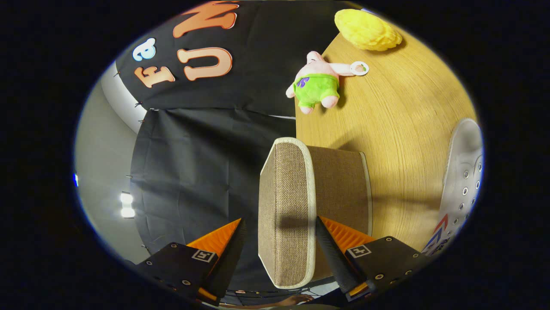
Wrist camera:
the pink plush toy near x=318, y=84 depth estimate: 27 centimetres
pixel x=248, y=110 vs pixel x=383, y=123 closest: pixel x=383, y=123
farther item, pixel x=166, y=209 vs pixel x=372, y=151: pixel x=166, y=209
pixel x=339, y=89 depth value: 31 centimetres
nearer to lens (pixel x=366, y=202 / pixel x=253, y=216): pixel x=366, y=202
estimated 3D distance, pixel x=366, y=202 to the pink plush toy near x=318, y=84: 31 centimetres
